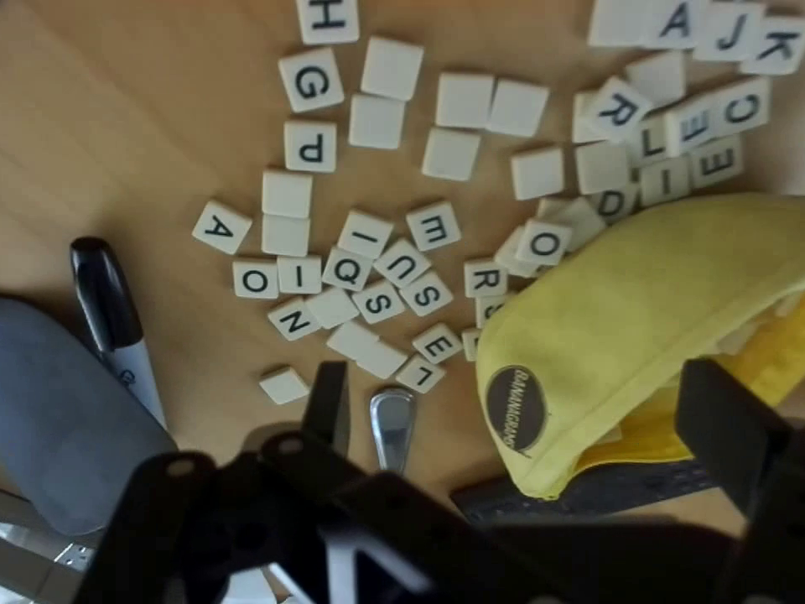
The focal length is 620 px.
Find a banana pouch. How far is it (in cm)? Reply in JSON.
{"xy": [607, 309], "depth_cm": 24.1}
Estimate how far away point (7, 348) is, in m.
0.268
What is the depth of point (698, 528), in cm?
9.5
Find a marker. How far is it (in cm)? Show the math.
Position in the image: (116, 325)
Edge pixels: (94, 343), (141, 326)
Apparent size = √((141 − 94)² + (343 − 326)²) = 50 px
Real size ≈ 2.1 cm
Distance = focal length × real size ÷ apparent size = 620 × 2.1 ÷ 50 = 26.0 cm
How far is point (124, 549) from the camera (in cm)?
8.8
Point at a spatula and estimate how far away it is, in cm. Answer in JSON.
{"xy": [49, 402], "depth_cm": 27.2}
